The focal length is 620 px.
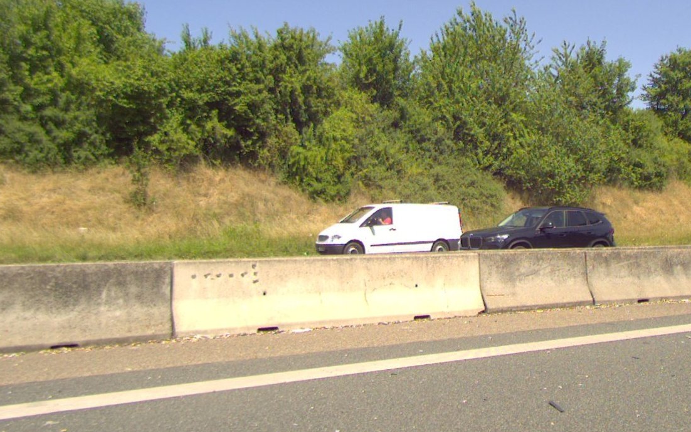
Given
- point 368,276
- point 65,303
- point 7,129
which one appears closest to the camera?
point 65,303

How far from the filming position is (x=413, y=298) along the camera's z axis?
26.3 feet

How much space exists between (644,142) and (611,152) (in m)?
6.12

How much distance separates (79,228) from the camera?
23.2 meters

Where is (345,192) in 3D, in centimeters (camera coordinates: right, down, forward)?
(7, -120, 3329)

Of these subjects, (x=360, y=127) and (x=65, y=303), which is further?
(x=360, y=127)

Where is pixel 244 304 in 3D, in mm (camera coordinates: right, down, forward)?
(-1119, 967, 7286)

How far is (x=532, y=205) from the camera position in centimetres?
3766

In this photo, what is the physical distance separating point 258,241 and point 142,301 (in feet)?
59.0

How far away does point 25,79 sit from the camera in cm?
2988

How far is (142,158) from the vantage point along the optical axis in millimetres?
28294

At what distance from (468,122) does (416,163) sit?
18.1 ft

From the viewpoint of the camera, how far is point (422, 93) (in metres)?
40.4

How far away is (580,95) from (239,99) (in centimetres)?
2708

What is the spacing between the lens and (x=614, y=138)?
43.7m

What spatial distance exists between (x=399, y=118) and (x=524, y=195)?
31.5 ft

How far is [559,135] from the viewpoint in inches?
1719

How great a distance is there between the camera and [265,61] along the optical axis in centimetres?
3403

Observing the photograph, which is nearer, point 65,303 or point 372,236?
point 65,303

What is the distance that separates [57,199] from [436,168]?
19.2 metres

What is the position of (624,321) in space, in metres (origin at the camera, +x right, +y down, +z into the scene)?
(3.50, 1.29, 7.40)

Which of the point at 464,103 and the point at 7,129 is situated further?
the point at 464,103

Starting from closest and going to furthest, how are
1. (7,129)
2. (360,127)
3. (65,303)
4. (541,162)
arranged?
(65,303), (7,129), (360,127), (541,162)
